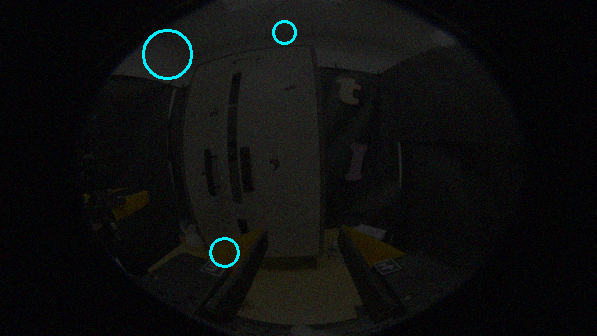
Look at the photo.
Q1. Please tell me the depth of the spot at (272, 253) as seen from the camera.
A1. Around 48.1cm.

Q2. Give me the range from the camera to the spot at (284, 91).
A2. Around 39.1cm.

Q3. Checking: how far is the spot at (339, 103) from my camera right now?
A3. Around 88.9cm.

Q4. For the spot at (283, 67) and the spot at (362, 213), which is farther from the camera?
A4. The spot at (362, 213).

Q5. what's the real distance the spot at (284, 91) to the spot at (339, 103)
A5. Around 63.8cm.

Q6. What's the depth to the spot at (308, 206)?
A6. Around 45.3cm.

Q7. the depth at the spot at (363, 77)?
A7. Around 83.7cm.

